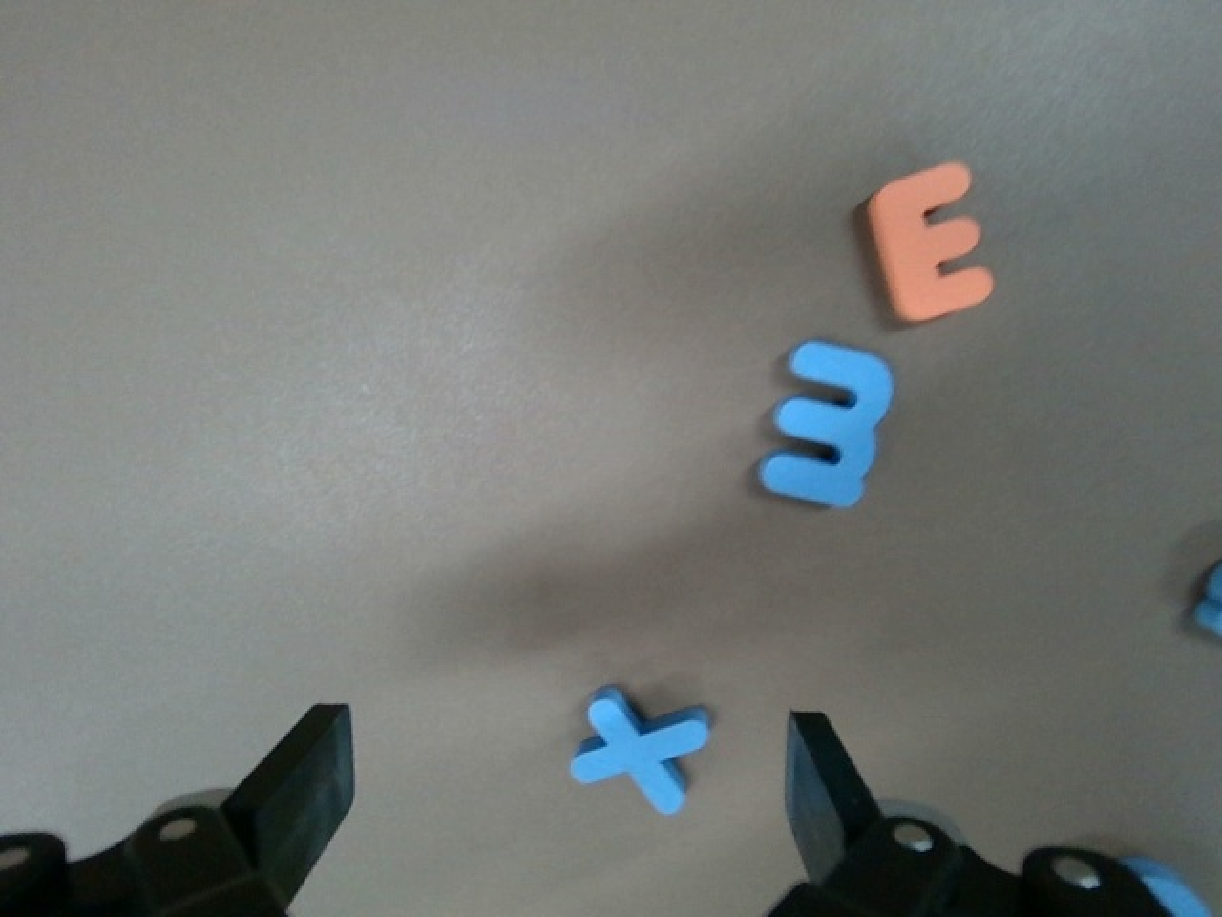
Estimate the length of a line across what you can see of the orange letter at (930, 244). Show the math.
Physical size ≈ 3.2 cm
Opposite edges: (915, 174), (946, 313)
Size in the image = sqrt((946 - 915)^2 + (313 - 174)^2) = 142 px
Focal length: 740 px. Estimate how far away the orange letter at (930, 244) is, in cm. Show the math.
Distance = focal length * physical size / size in the image = 740 * 3.2 / 142 = 16.7 cm
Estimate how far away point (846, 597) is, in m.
0.190
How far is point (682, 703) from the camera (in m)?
0.199
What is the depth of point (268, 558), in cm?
19.9
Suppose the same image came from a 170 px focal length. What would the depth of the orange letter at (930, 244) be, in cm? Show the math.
Distance = focal length * physical size / size in the image = 170 * 3.2 / 142 = 3.8 cm
